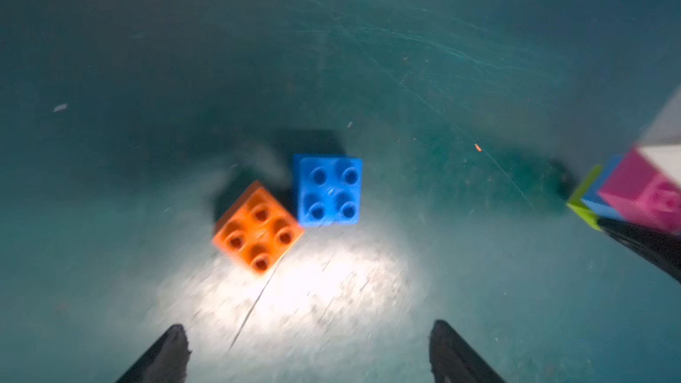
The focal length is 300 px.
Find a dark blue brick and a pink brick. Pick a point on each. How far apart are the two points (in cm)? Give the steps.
Dark blue brick: at (328, 189), depth ≈ 14.4 cm
Pink brick: at (646, 198), depth ≈ 14.9 cm
Gap across the image ≈ 15.8 cm
Depth gap = 14.9 − 14.4 = 0.5 cm
Total distance = √(gap across the image² + depth gap²) = √(15.8² + 0.5²) = 15.8 cm
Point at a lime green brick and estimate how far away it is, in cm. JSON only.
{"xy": [581, 200], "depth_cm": 19.3}
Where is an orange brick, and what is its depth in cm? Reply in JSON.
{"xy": [258, 227], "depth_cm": 14.1}
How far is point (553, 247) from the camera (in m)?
0.212
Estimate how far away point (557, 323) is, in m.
0.224
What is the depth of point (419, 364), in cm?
19.7
